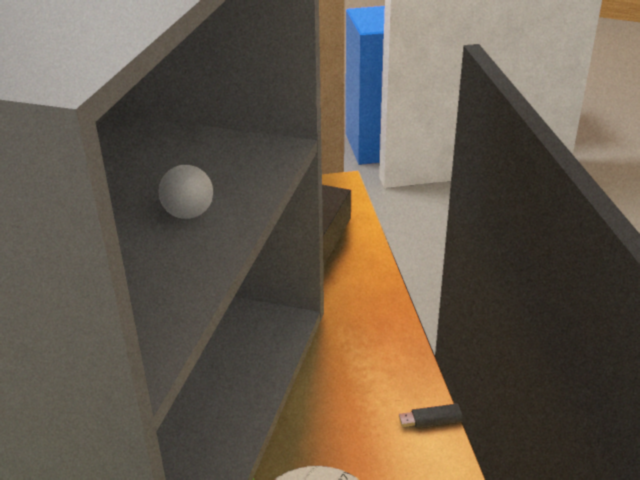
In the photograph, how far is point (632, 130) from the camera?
2.388 m

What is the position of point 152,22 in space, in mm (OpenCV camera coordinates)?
(-83, -108, 409)

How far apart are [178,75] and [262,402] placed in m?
0.296

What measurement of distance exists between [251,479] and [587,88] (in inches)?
88.57

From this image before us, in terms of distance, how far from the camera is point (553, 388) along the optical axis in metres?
0.847

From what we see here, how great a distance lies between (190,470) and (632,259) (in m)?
0.395

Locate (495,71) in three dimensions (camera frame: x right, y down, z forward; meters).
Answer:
(0.201, -0.193, 0.941)

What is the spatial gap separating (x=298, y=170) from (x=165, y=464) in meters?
0.265

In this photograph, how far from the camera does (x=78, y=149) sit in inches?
13.54

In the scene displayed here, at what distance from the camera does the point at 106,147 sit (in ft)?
2.315

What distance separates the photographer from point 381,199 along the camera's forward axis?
6.930ft

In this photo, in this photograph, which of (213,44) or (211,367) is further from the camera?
(211,367)

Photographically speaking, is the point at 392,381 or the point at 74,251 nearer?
the point at 74,251

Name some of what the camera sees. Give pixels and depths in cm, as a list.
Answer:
- ball (185,191): 58.9 cm

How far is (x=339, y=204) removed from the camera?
0.930 meters

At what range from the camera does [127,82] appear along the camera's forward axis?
371 millimetres

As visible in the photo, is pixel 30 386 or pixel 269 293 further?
pixel 269 293

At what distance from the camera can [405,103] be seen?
2.015 metres
